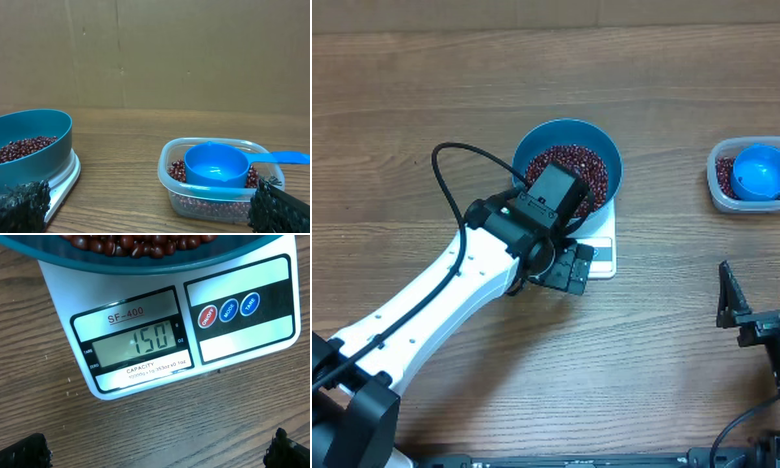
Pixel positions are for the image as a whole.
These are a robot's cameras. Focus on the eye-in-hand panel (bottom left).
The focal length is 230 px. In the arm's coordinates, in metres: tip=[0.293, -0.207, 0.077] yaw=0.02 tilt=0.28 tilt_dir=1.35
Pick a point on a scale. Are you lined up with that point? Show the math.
Scale: pixel (241, 343)
Where the gripper would land: (154, 387)
Offset right in the image ≈ 0.059 m
Offset up in the image ≈ 0.037 m
Image right, in the arm's axes = (cos(yaw), sin(yaw)) = (cos(0.02), sin(0.02)) = (1.000, 0.020)
Image up, in the arm's axes = (-sin(yaw), cos(yaw)) = (-0.020, 1.000)
Move = offset right * image right + offset up * image up = 0.059 * (1.000, 0.020) + 0.037 * (-0.020, 1.000) = (0.058, 0.038) m
New position = tip + move = (0.293, -0.207) + (0.058, 0.038) = (0.351, -0.169) m
Distance to move = sqrt(0.058^2 + 0.038^2) = 0.069 m
Lined up (within 0.02 m)? 0.069 >= 0.02, so no
